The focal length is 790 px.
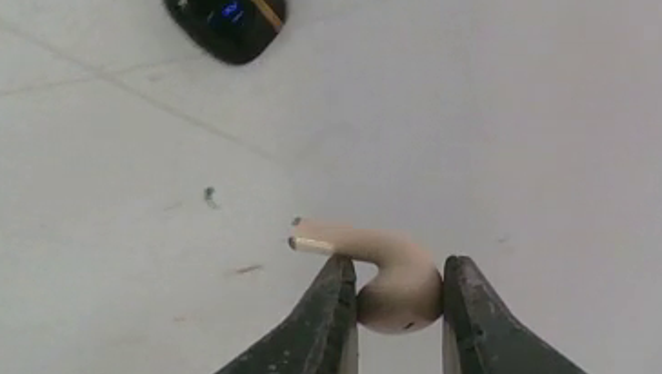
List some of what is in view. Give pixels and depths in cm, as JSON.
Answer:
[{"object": "whitish earbud", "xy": [399, 289], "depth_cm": 13.9}, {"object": "black earbud", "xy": [224, 0], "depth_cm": 33.1}]

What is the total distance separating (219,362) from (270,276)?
0.05 meters

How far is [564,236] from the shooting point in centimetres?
54.1

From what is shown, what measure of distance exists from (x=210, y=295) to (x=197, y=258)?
0.02 meters

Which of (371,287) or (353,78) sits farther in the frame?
(353,78)

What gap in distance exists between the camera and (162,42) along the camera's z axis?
34.6 centimetres

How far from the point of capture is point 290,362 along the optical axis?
9.2 centimetres

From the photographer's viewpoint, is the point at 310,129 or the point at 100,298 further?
the point at 310,129

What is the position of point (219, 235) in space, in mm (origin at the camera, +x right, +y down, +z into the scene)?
(-54, 23, 391)

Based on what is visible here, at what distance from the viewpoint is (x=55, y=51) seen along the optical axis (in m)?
0.32

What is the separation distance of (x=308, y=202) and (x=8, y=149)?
0.15 meters

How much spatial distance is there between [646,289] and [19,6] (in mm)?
512

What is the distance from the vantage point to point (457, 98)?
44.8cm

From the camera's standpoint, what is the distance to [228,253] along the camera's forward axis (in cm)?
39.7

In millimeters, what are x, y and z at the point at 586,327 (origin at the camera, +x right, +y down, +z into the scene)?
(197, 109, 590)

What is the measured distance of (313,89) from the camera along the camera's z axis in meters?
0.39

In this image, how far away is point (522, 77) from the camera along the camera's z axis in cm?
47.0

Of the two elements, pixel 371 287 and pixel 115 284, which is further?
pixel 115 284
